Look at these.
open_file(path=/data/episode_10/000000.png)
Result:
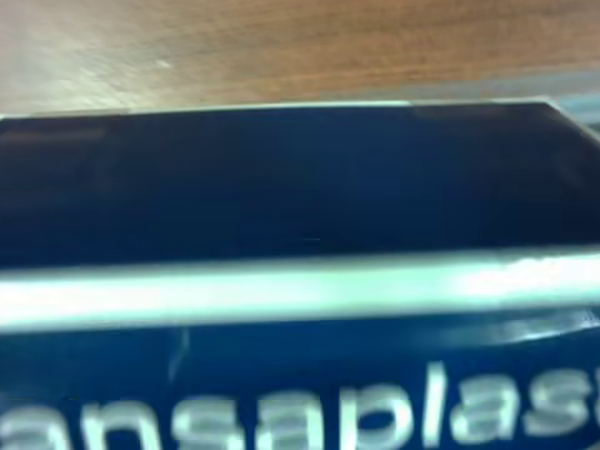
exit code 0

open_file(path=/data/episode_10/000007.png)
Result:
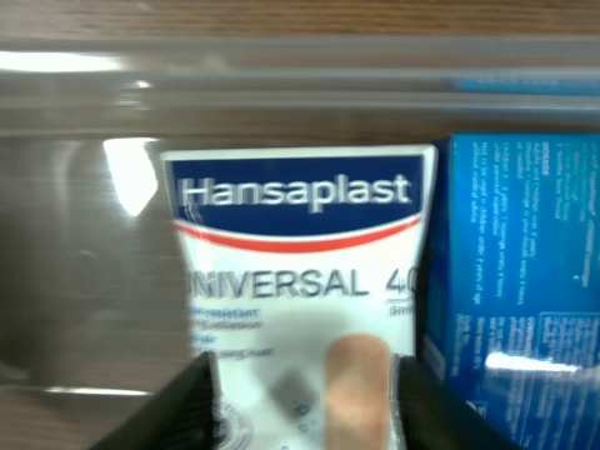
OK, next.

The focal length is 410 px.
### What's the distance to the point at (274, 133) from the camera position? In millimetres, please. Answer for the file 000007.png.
157

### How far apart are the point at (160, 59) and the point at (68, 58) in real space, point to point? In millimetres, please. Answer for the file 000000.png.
40

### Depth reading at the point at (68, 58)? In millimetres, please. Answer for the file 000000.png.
171

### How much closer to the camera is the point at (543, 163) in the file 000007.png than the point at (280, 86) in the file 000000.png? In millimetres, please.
47

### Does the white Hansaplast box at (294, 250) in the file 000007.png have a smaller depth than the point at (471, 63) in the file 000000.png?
Yes

